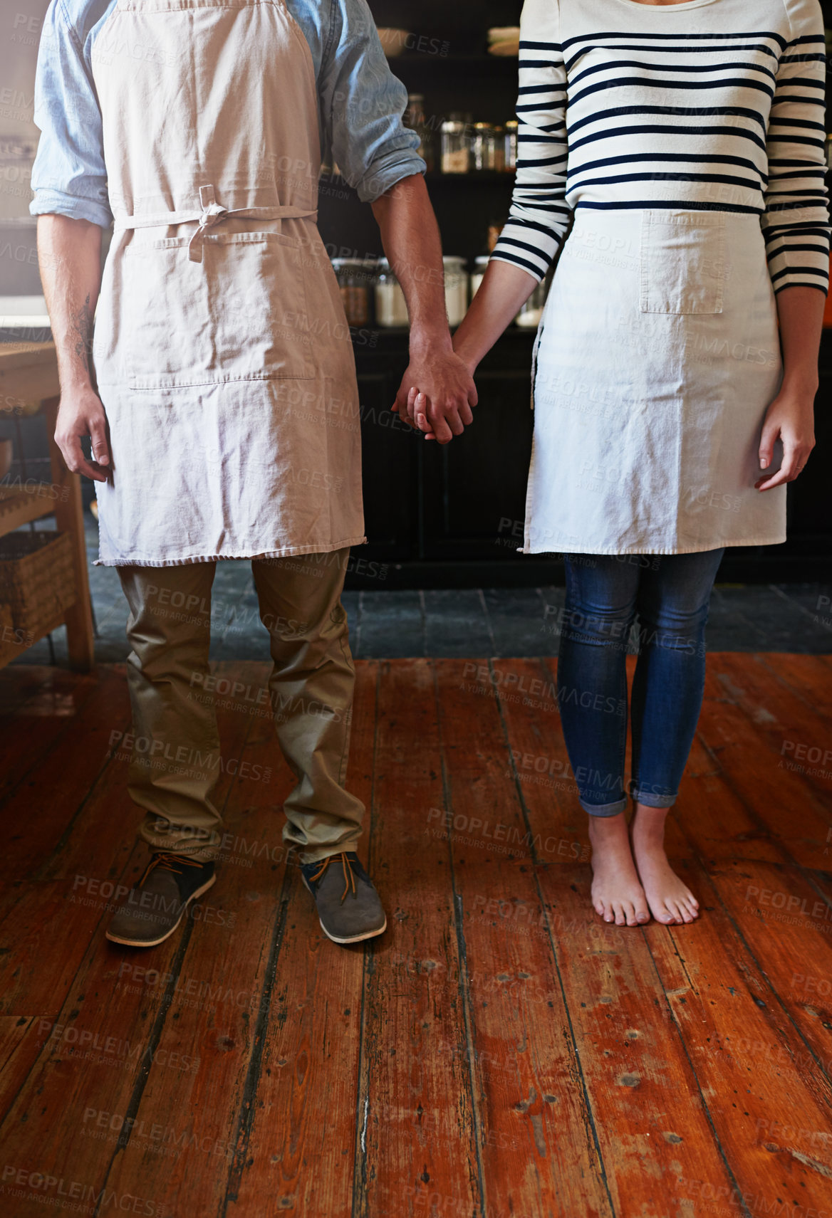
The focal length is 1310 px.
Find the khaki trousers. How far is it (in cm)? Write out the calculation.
Pixel: (288, 695)
Edge pixels: (214, 564), (214, 856)
Size in the image = 856 - 564 = 292 px
Physical size ≈ 49.6 cm
Distance from the camera = focal length × physical size / size in the image = 1310 × 49.6 / 292 = 222.5 cm
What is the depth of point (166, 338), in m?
2.037
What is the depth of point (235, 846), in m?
2.490
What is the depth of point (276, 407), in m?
2.051
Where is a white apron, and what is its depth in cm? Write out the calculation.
Pixel: (654, 389)
Edge pixels: (637, 552), (674, 211)
Size in the image = √((674 - 637)² + (552 - 211)²) = 343 px
Physical size ≈ 54.1 cm
Distance from the camera = focal length × physical size / size in the image = 1310 × 54.1 / 343 = 206.6 cm
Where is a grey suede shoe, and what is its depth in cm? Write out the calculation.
Pixel: (159, 900)
Edge pixels: (118, 942), (197, 861)
Size in the image = √((197 - 118)² + (942 - 861)²) = 113 px
Physical size ≈ 19.2 cm
Distance from the camera = focal length × physical size / size in the image = 1310 × 19.2 / 113 = 222.6 cm
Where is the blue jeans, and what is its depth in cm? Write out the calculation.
Pixel: (653, 678)
Edge pixels: (614, 815), (646, 554)
Size in the image = √((646 - 614)² + (815 - 554)²) = 263 px
Physical size ≈ 44.4 cm
Distance from the camera = focal length × physical size / size in the image = 1310 × 44.4 / 263 = 221.2 cm
